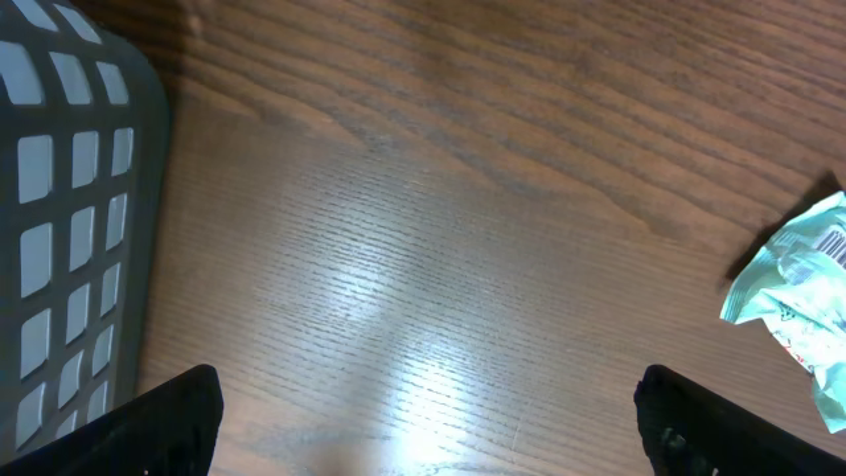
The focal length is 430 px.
How far to the side of the end effector does the teal snack packet lie? Report lengths in millimetres. A rough figure will do. Leave out the unit. Count left as positive.
=> -203
gripper pushed 270 mm where it points... still short of the teal snack packet? Yes or no?
=> No.
